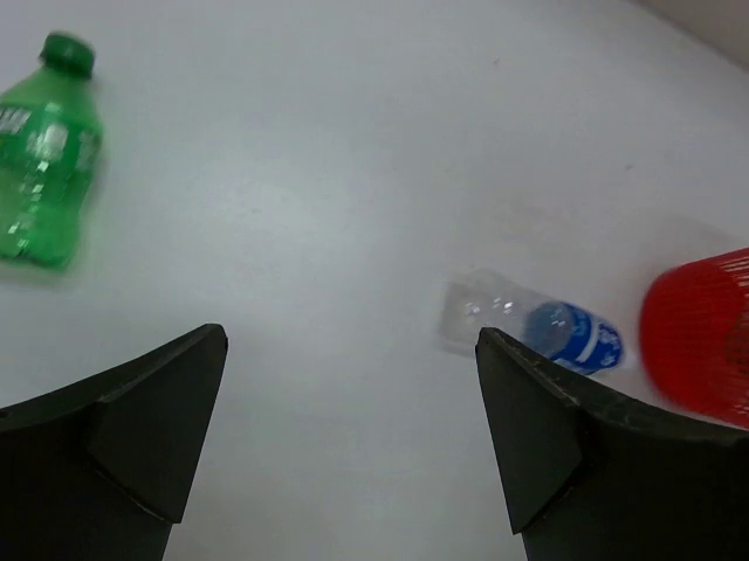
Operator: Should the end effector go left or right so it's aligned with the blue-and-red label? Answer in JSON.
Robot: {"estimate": "right"}
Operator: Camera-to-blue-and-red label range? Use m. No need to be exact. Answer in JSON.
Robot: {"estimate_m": 0.42}
